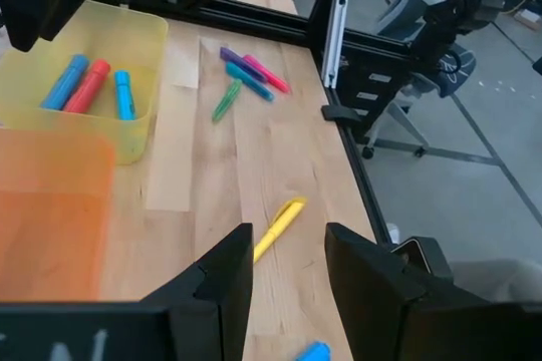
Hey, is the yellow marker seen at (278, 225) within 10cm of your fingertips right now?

Nope.

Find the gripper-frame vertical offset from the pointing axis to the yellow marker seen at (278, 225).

9.2cm down.

